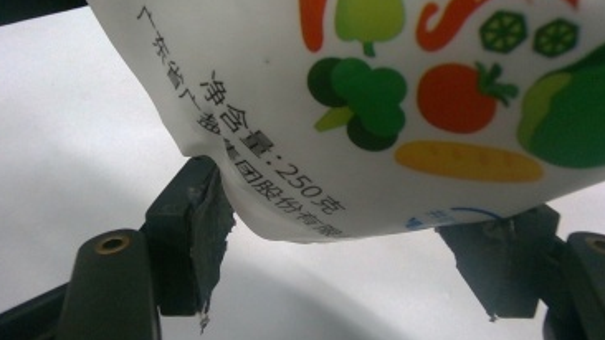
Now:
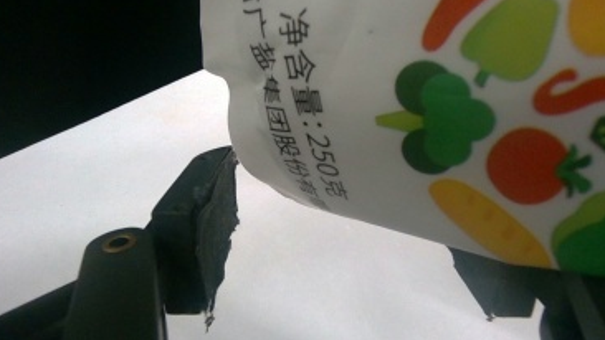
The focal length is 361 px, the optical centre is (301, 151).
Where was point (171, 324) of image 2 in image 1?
hidden
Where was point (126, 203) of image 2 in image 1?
[129, 93]
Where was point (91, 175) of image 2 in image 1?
[92, 62]
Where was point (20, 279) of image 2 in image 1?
[18, 150]
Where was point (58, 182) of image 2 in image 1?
[56, 63]
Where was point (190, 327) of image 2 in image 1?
hidden
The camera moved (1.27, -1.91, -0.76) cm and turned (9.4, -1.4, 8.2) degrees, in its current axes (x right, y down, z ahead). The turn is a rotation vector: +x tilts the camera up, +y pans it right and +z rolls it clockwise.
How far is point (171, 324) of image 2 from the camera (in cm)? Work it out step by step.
In image 1: hidden, so can't triangulate
Estimated depth ≈ 16.5 cm
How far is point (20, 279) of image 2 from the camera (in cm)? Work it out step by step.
In image 1: (18, 150)
Lens distortion: small
With the camera's turn undone = (18, 150) rotated by (-9.4, 1.4, -8.2) degrees = (33, 249)
Shift in y = 249 − 279 = -30 px
Pixels from centre = 249 − 151 = 98 px
Depth = (focal length × move down − pixels from centre × move ahead) / shift = (361 × (-1.91) − 98 × (-0.76)) / (-30) = (-689.51 − (-74.48)) / (-30) = -615.03 / (-30) = 20.5 cm
